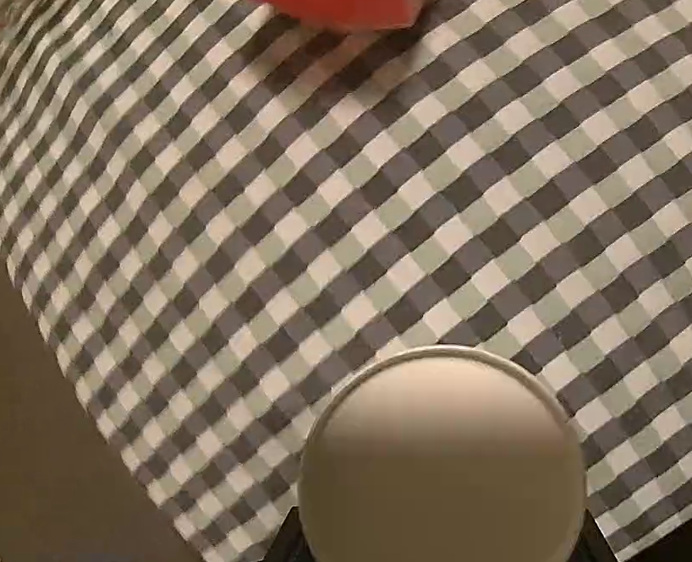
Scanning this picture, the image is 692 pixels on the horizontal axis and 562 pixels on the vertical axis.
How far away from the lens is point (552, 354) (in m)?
0.146

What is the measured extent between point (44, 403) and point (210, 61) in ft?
1.539

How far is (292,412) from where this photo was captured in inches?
6.75

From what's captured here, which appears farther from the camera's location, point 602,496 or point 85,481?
point 85,481

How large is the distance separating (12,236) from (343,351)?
171 millimetres

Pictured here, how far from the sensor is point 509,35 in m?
0.147

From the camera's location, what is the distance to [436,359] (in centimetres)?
9.1

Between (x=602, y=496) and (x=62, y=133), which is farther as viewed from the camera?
(x=62, y=133)

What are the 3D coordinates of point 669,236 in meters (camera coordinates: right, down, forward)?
(0.095, -0.018, 0.134)

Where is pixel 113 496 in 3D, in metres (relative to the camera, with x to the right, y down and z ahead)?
(-0.252, 0.208, 0.472)

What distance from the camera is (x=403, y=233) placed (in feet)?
0.521

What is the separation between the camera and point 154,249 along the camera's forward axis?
18.5cm

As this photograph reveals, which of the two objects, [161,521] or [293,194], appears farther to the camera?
[161,521]

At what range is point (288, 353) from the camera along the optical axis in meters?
0.171

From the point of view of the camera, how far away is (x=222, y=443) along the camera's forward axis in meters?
0.181

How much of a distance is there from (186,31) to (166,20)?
14mm

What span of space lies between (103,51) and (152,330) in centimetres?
12.3

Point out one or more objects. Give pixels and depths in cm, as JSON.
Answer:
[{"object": "checked tablecloth", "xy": [455, 189], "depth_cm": 15.4}, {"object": "cup", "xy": [442, 489], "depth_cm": 8.3}]
